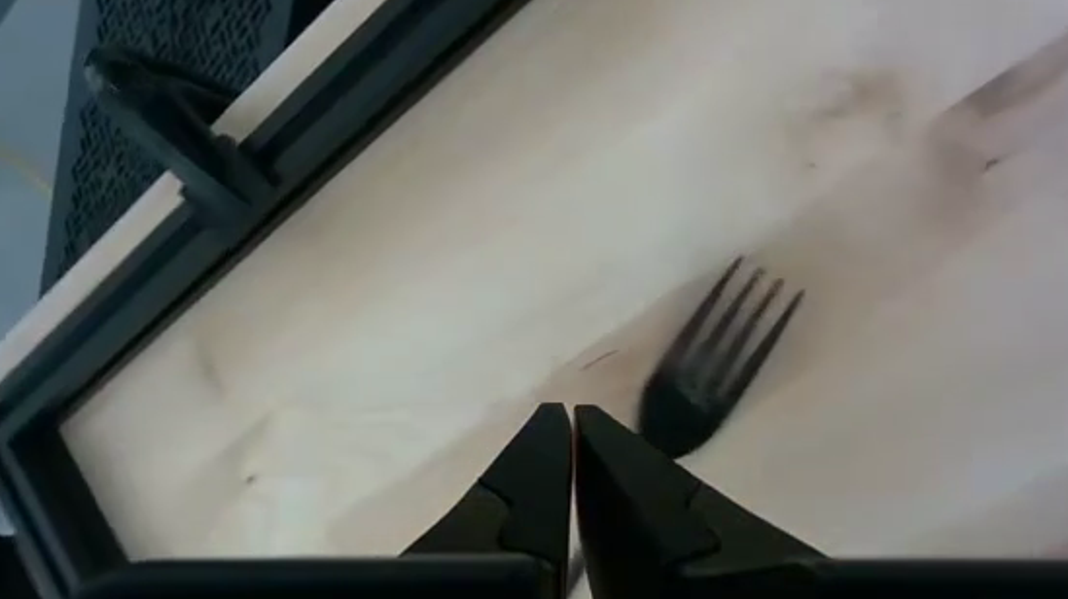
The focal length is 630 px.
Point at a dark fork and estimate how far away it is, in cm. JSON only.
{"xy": [701, 378], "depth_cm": 17.7}
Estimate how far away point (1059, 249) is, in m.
0.15
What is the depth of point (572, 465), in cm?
8.4
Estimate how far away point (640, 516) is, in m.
0.07
